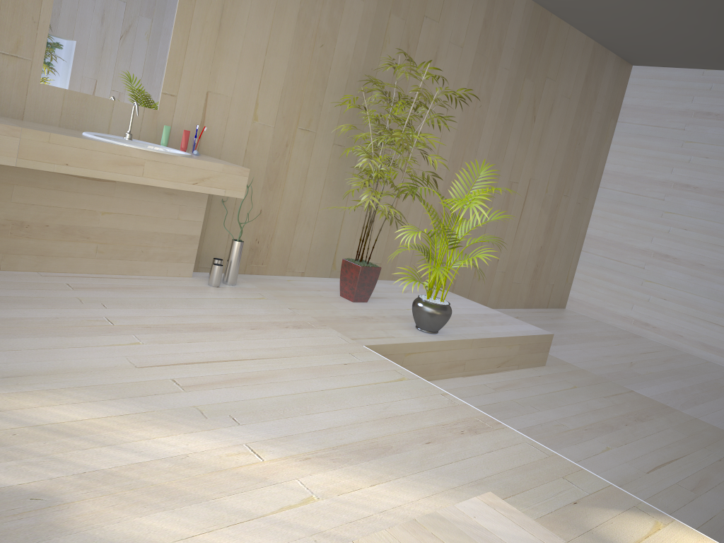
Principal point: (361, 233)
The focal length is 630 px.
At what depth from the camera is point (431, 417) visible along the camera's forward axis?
2.62m

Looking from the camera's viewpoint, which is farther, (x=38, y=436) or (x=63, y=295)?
(x=63, y=295)

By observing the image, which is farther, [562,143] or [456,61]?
[562,143]

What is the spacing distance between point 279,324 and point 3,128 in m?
1.63

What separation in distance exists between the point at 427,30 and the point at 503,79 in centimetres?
114

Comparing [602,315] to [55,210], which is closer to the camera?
[55,210]

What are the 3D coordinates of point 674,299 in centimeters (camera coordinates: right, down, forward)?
(343, 72, 687)

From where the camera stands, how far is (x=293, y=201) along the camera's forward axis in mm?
4544

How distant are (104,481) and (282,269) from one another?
2.99 m

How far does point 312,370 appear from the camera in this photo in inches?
112

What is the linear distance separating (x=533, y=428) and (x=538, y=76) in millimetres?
3860

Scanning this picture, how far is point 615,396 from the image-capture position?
4.49m

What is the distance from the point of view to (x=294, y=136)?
14.5ft

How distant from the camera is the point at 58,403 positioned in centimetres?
202

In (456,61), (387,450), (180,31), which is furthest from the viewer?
(456,61)

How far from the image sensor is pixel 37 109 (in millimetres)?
3277

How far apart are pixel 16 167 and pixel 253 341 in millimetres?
1489

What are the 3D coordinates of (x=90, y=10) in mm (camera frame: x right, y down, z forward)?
(-1446, -1193, 3338)

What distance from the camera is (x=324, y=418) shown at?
2370 millimetres

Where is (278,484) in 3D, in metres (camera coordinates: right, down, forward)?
(-0.25, 0.74, 1.84)

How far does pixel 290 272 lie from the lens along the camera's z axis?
469cm

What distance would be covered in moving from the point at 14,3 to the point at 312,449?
8.60 feet

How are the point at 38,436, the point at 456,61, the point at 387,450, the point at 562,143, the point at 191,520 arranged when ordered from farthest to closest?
the point at 562,143, the point at 456,61, the point at 387,450, the point at 38,436, the point at 191,520
